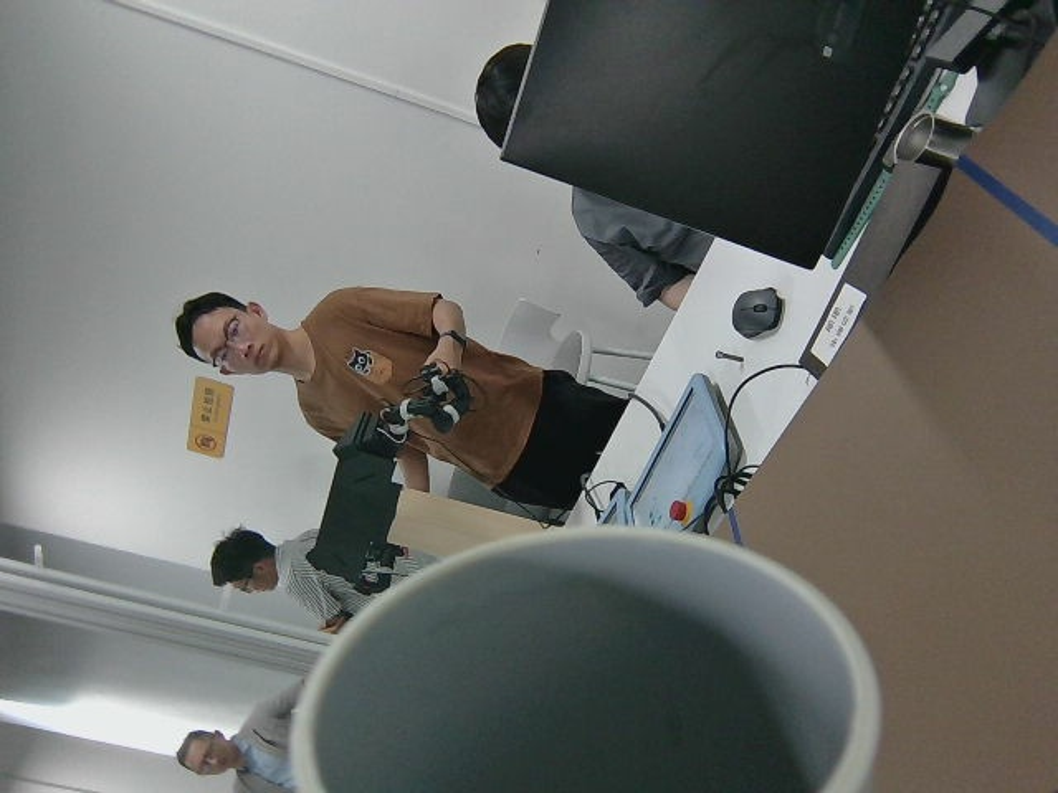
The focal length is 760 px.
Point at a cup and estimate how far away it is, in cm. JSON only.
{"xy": [597, 660], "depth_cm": 15.8}
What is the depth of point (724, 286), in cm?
128.0
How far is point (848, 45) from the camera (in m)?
0.664
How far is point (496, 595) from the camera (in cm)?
15.1
